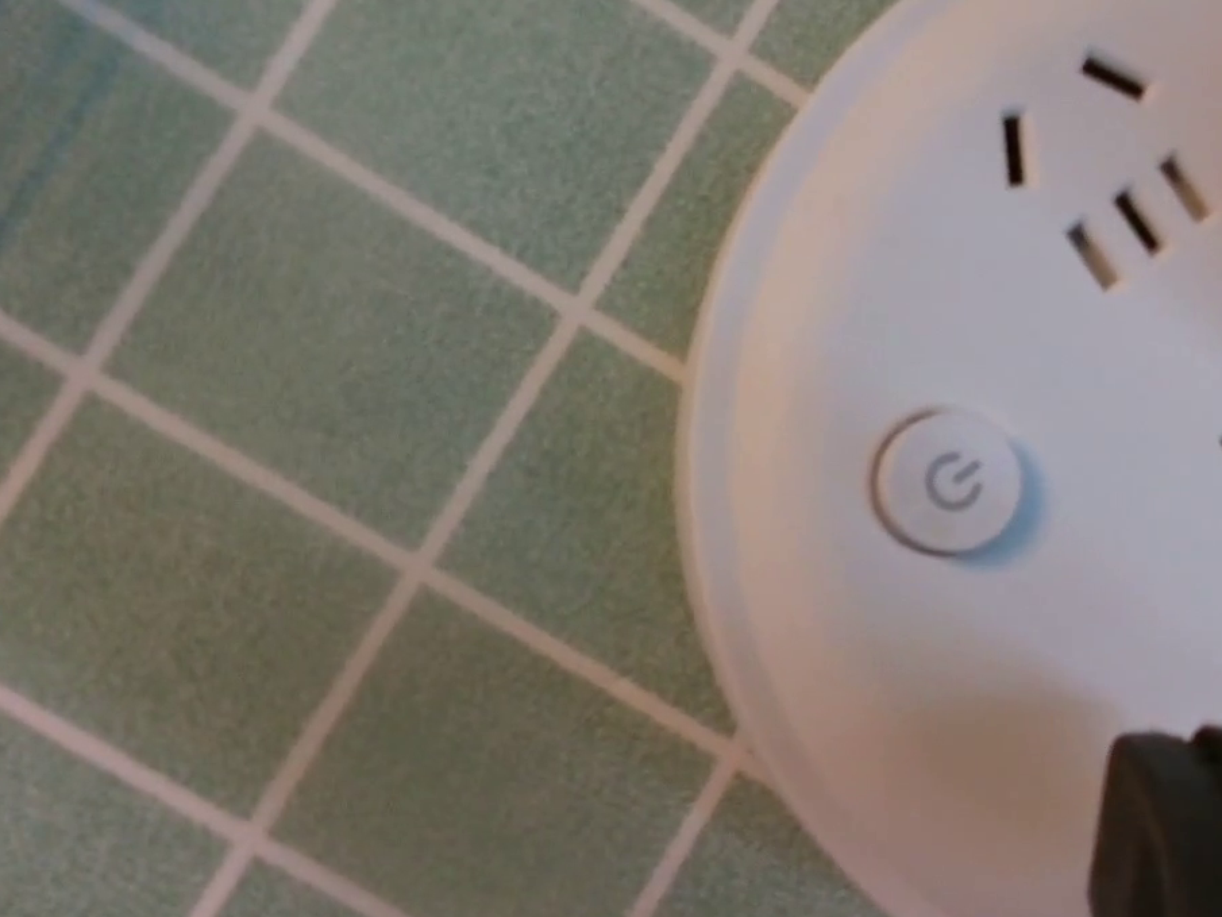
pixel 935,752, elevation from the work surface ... 0.03 meters
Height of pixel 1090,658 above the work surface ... 0.03 meters
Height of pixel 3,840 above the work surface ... 0.00 meters
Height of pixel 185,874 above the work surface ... 0.00 meters
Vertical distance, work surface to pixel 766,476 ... 0.03 meters
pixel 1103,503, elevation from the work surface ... 0.03 meters
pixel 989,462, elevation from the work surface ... 0.03 meters
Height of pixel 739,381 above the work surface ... 0.03 meters
